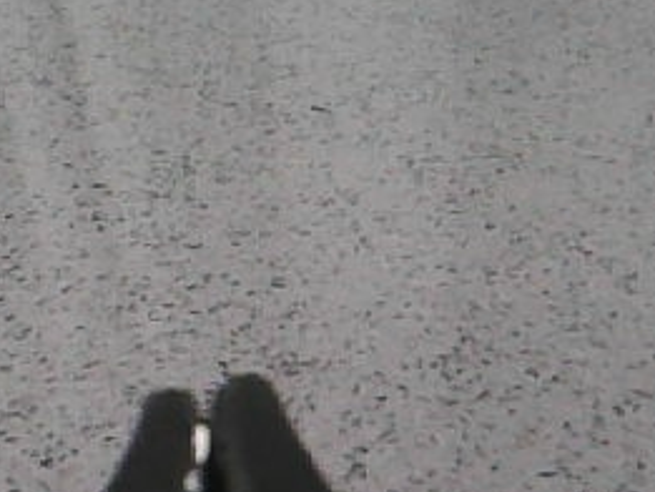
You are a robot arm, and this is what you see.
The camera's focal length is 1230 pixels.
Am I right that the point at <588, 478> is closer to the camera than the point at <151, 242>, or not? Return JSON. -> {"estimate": true}
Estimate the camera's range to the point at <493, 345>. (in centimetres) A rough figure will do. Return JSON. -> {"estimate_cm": 26}
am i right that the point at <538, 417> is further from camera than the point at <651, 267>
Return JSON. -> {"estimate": false}
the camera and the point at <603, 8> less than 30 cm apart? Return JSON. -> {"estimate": false}
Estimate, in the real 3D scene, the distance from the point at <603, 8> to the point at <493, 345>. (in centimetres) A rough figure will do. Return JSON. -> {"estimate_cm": 19}
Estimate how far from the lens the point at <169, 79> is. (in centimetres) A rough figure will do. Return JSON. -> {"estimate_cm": 37}
